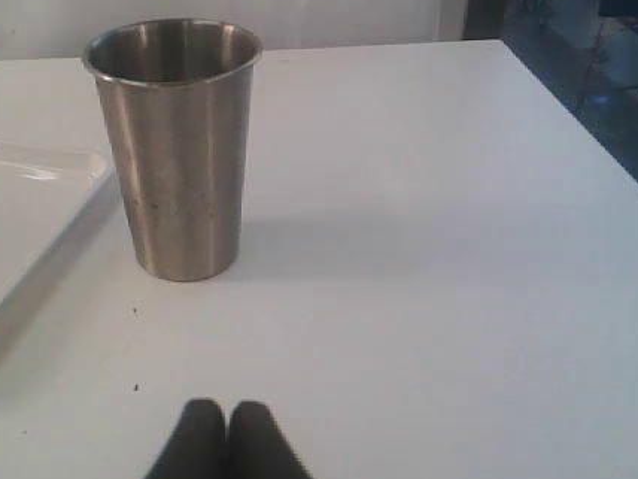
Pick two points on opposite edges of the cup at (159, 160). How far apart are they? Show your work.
Physical size ≈ 13.5 cm
Opposite edges: (147, 269), (175, 20)
Apparent size = √((175 − 147)² + (269 − 20)²) = 251 px
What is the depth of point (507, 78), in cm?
64.8
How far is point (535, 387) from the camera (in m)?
0.340
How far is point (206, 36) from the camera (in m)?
0.388
